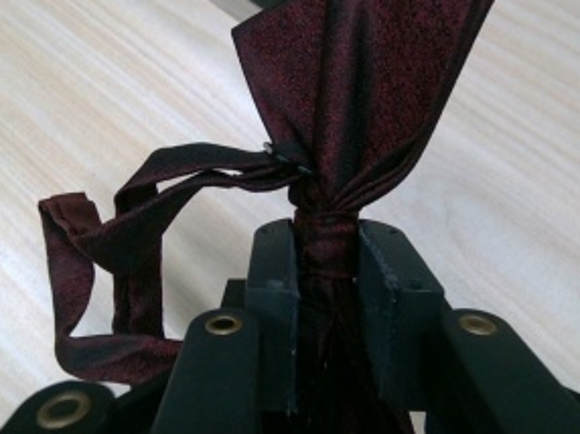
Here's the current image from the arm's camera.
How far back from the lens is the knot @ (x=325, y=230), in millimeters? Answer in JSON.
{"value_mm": 96}

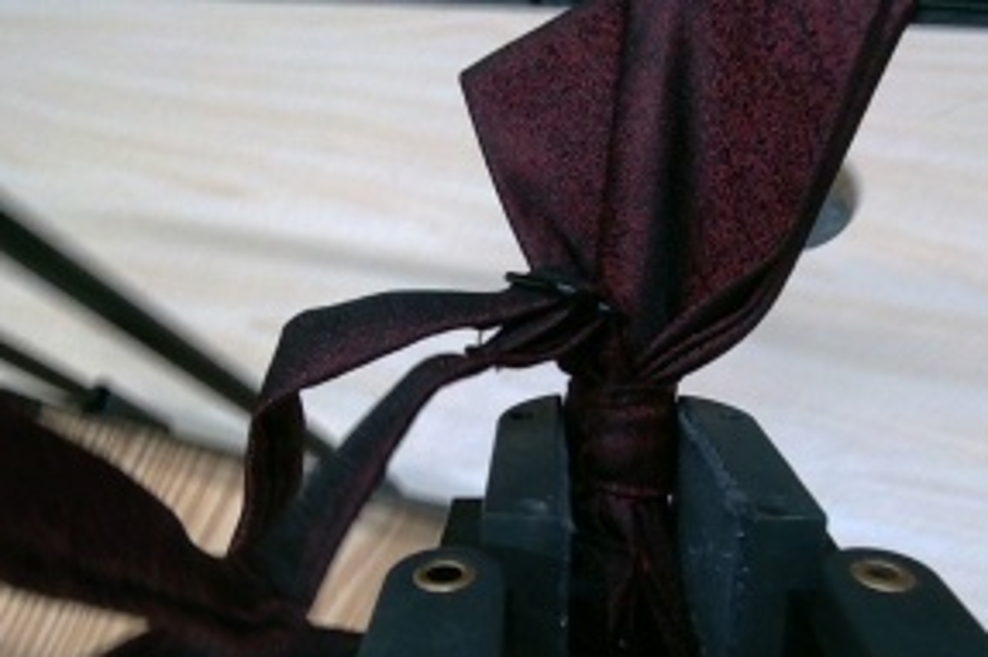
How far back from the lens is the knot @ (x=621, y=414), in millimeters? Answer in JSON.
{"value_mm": 95}

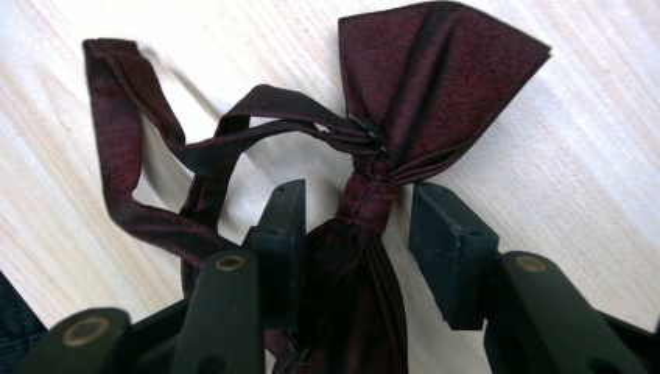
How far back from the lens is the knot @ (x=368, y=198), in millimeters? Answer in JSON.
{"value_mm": 86}

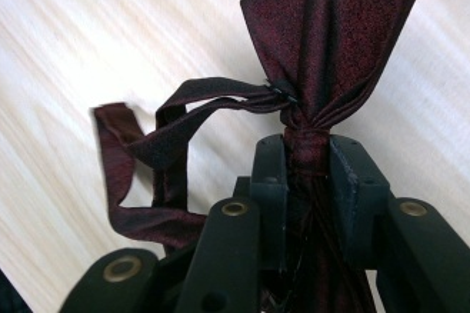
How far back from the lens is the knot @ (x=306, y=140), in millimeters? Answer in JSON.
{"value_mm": 96}

